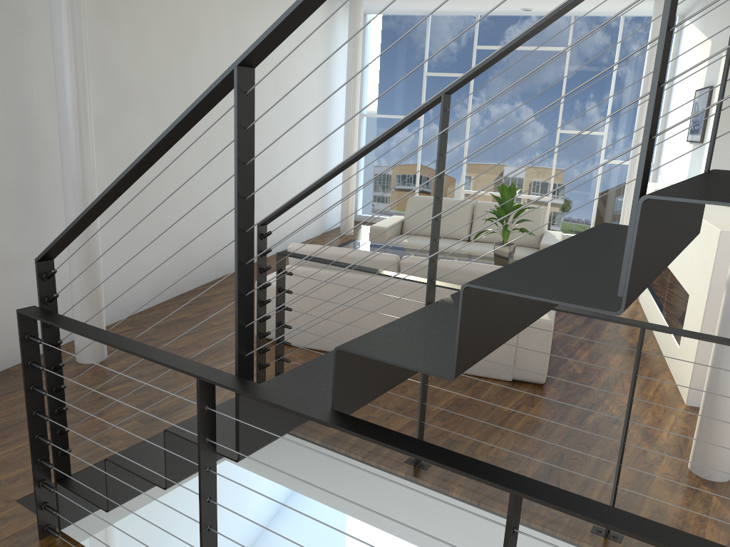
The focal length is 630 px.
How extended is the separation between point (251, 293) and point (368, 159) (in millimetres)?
6608

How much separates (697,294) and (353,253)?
5.61 feet

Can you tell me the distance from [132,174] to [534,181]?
638 centimetres

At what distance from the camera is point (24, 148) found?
2.97 metres

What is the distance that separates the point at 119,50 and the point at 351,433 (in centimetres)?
316

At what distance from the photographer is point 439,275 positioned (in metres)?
3.24

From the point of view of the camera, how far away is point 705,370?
2951mm

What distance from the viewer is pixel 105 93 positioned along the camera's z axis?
3.44m

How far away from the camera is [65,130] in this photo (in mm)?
2842

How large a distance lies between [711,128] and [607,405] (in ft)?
9.00

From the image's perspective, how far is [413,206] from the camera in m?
5.91

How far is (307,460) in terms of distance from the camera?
101 inches

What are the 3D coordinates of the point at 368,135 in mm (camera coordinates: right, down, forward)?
(39, -1874, 7665)

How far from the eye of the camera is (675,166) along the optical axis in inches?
229

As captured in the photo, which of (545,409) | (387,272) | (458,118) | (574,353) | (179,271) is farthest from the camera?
(458,118)

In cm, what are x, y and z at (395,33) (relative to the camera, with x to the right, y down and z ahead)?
(35, -296, 729)

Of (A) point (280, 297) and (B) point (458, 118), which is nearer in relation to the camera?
(A) point (280, 297)

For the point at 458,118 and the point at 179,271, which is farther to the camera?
the point at 458,118

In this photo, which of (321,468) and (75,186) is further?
(75,186)

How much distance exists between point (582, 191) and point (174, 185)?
4745mm

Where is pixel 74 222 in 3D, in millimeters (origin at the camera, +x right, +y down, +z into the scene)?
(-717, -167, 1560)

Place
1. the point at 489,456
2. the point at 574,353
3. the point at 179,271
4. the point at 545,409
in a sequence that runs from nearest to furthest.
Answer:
the point at 489,456, the point at 545,409, the point at 574,353, the point at 179,271

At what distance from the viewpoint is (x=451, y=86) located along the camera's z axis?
6.13 feet
